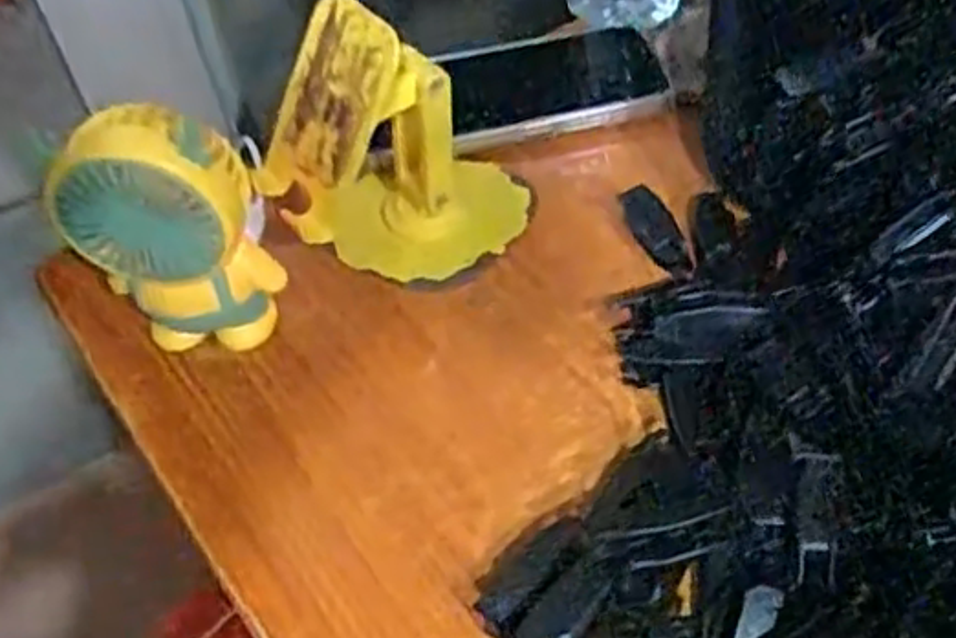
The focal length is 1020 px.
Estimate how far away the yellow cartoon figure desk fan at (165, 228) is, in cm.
40.4
